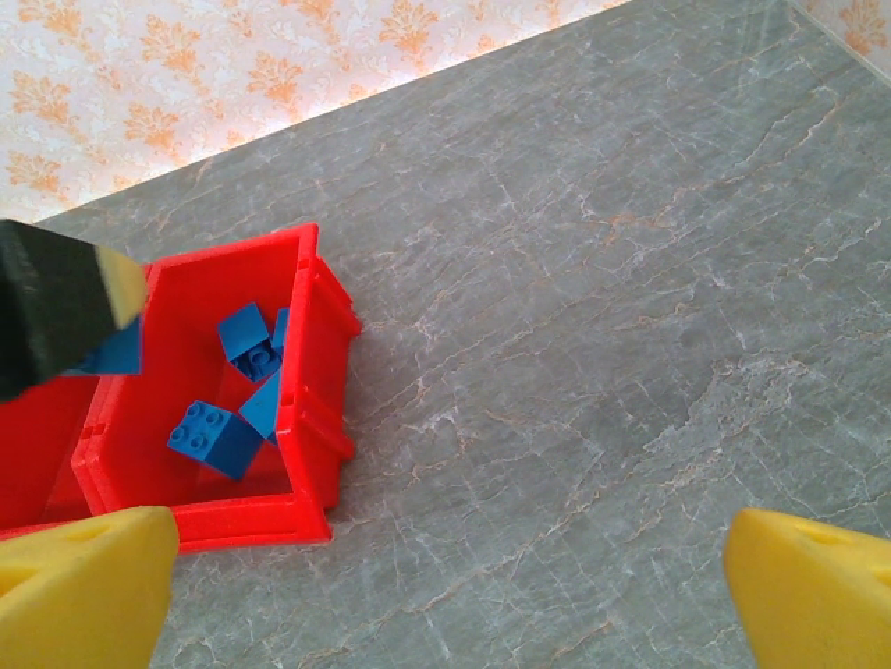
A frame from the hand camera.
the blue brick at column 212, row 435 L/R of the jaws:
left
tool tip to the red tray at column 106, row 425:
10.8 inches
approach-axis distance from fingertips to the blue brick at column 212, row 435:
7.5 inches
